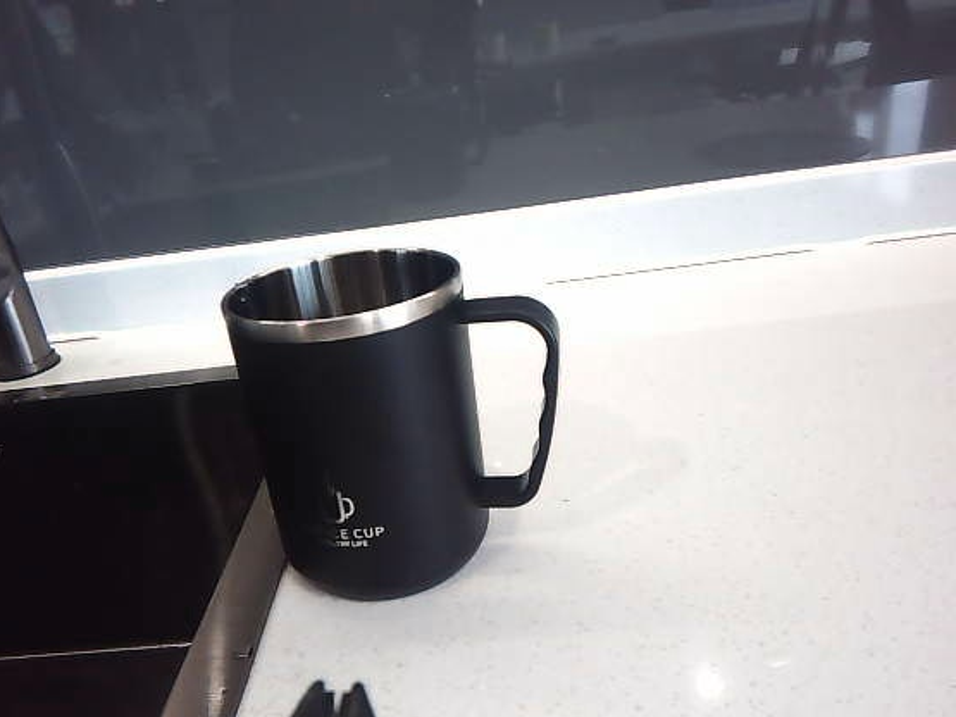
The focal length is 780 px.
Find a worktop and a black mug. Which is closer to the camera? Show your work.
Worktop: at (681, 571), depth ≈ 27.9 cm
Black mug: at (364, 442), depth ≈ 25.2 cm
Compare the depths: 25.2 < 27.9
Closer to the camera: black mug
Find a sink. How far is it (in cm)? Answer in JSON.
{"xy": [207, 681], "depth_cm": 25.6}
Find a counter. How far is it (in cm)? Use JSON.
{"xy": [715, 571], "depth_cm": 27.7}
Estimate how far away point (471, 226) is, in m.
0.588
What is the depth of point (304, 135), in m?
0.578
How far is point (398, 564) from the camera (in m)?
0.274
